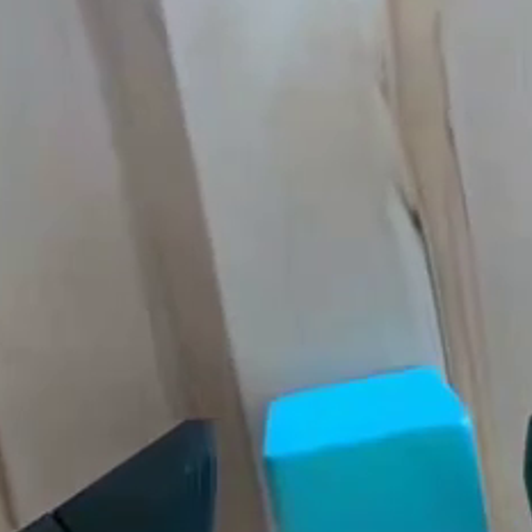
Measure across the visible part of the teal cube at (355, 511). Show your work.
Actual span ≈ 3.0 cm
Opposite edges: (276, 526), (483, 487)
Apparent span = √((483 − 276)² + (526 − 487)²) = 211 px
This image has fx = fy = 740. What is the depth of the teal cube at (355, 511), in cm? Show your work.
Depth = focal length × actual span / apparent span = 740 × 3.0 / 211 = 10.5 cm
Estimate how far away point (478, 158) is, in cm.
12.8
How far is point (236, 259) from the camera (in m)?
0.131
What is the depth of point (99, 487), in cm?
8.1
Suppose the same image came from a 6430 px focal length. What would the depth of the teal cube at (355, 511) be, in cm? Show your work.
Depth = focal length × actual span / apparent span = 6430 × 3.0 / 211 = 91.4 cm
